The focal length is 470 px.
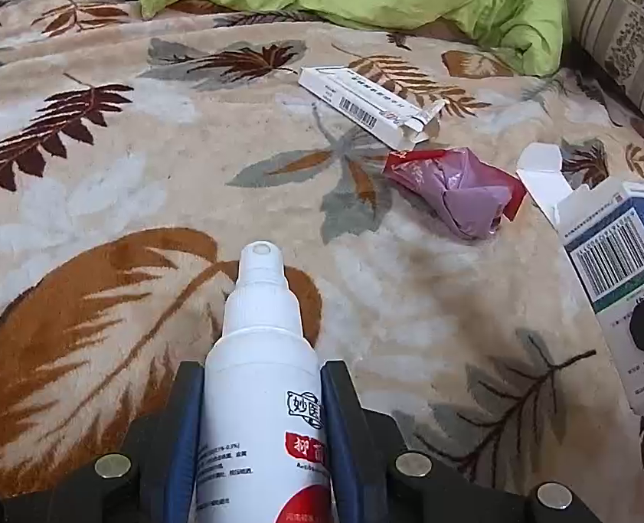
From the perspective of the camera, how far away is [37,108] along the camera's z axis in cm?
26.3

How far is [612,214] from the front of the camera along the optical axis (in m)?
0.146

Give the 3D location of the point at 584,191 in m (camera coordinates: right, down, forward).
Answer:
(0.099, -0.025, 0.155)

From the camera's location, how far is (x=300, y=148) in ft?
0.983

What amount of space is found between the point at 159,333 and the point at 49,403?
0.050 m

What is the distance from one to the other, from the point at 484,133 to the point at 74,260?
347mm

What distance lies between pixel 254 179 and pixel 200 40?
22.8cm

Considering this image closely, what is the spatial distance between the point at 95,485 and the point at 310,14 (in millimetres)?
622

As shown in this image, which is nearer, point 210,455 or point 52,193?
point 210,455

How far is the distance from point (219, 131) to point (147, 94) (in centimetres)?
6.7

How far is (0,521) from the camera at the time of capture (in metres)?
0.058

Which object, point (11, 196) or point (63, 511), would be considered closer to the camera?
point (63, 511)

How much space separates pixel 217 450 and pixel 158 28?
0.437 meters

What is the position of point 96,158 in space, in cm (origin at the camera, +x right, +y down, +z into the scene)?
(-12.6, -5.9, 23.9)

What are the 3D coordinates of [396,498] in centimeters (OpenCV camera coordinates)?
(1.4, 4.2, 7.6)

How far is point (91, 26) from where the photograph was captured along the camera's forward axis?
392 millimetres

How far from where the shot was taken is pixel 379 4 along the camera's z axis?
56.9 cm

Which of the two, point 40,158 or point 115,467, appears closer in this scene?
point 115,467

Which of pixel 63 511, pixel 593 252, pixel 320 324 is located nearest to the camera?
pixel 63 511

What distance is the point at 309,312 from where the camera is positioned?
7.65 inches

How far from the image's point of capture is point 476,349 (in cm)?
20.0

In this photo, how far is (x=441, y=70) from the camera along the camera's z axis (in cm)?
50.6

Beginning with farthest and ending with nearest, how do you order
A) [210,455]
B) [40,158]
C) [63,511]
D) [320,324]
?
[40,158] > [320,324] > [210,455] > [63,511]
